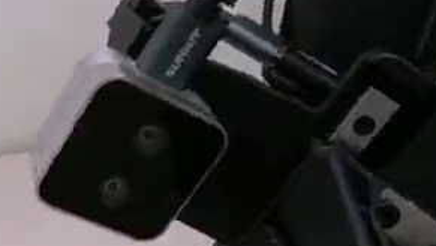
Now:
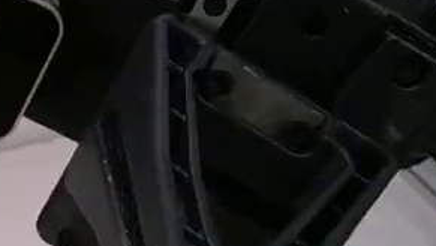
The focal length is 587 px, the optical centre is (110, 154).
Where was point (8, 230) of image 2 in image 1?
[10, 233]
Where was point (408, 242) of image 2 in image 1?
out of view
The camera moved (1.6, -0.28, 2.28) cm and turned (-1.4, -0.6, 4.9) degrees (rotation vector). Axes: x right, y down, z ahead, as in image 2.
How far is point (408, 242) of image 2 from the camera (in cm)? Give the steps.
In image 1: out of view, so can't triangulate
Estimated depth ≈ 59.9 cm
